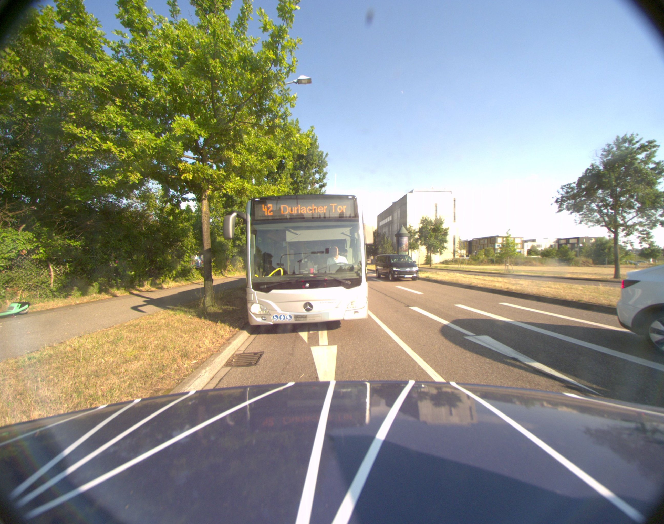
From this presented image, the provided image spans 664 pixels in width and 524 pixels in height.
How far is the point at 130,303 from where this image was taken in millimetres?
8321

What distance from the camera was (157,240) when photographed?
1146 centimetres

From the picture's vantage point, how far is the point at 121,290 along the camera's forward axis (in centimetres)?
962

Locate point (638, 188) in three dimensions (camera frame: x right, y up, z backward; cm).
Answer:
(2076, 518, -1585)

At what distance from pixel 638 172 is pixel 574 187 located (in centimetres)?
357

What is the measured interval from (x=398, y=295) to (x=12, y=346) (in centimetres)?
1077

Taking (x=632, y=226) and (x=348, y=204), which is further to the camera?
(x=632, y=226)

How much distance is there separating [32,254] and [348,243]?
9.11 meters

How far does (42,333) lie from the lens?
4.99 meters

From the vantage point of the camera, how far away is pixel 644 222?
1764 cm

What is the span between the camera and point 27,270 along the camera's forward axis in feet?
22.4

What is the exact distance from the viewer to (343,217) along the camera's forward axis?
15.9 feet

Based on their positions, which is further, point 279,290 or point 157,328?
point 157,328

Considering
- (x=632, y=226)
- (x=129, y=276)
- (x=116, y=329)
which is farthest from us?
(x=632, y=226)

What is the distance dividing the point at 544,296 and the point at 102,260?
16560mm

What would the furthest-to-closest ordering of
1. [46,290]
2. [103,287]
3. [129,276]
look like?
[129,276] > [103,287] > [46,290]

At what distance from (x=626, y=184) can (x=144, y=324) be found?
92.3 ft

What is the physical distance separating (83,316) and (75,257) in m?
3.07

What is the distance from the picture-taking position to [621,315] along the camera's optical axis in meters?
3.85

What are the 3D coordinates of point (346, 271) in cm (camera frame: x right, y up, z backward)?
(31, -17, -564)

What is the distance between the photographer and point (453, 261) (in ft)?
240

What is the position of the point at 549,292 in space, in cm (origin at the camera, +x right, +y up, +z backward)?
(864, -112, -931)

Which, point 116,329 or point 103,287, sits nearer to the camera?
point 116,329
